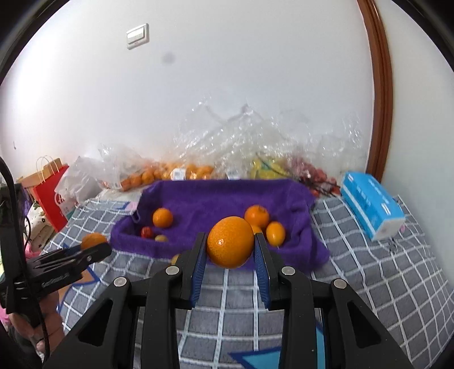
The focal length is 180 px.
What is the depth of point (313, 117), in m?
0.449
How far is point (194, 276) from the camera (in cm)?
7.6
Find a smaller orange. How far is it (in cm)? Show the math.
Location: (163, 218)
Edges: (162, 207), (162, 228)
Span in the image = 228 - 207 = 21 px
Actual span ≈ 4.0 cm
Depth = focal length × actual span / span in the image = 180 × 4.0 / 21 = 34.3 cm
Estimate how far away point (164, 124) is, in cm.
50.6
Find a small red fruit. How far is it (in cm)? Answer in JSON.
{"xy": [147, 232], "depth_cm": 28.9}
